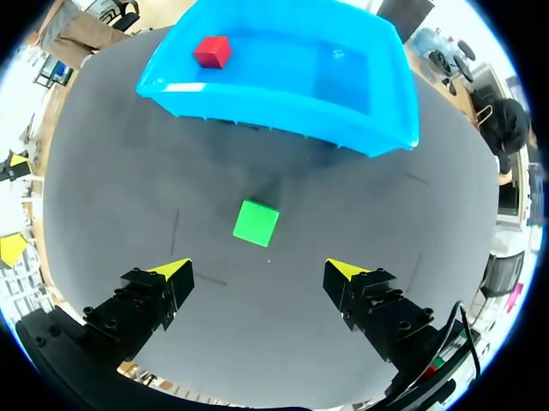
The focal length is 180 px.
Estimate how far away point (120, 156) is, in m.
0.180
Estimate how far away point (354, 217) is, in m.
0.165
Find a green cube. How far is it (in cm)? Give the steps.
Pixel: (256, 222)
Opposite edges: (237, 216), (274, 229)
Apparent size = sqrt((274 - 237)^2 + (229 - 216)^2) = 39 px
True size ≈ 3.0 cm
Distance = focal length * true size / apparent size = 180 * 3.0 / 39 = 13.8 cm
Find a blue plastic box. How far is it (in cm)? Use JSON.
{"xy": [317, 68], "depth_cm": 16.1}
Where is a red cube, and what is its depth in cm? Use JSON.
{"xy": [212, 53], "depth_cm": 13.6}
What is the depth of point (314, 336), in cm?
16.9
